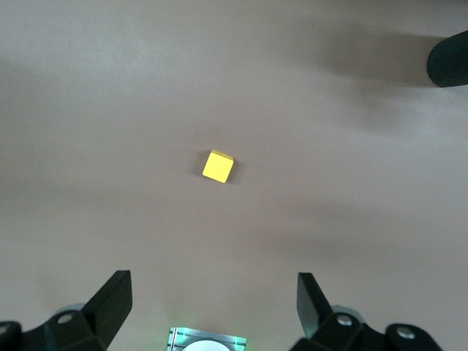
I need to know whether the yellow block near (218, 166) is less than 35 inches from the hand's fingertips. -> yes
